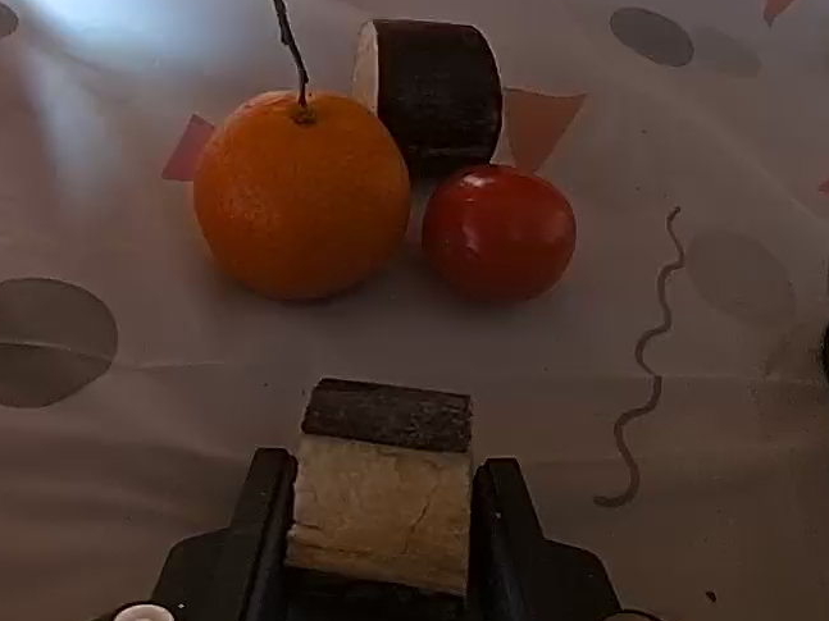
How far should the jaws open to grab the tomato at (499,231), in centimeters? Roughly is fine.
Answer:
3 centimeters.
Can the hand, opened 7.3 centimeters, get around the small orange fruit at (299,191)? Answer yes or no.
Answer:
Yes.
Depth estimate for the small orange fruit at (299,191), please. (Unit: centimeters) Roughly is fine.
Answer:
13 centimeters.
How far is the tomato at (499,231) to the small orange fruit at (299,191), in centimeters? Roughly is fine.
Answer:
4 centimeters.
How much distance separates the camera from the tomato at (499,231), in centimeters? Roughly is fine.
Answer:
15 centimeters.
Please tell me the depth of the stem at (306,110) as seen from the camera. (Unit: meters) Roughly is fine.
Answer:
0.14 meters.
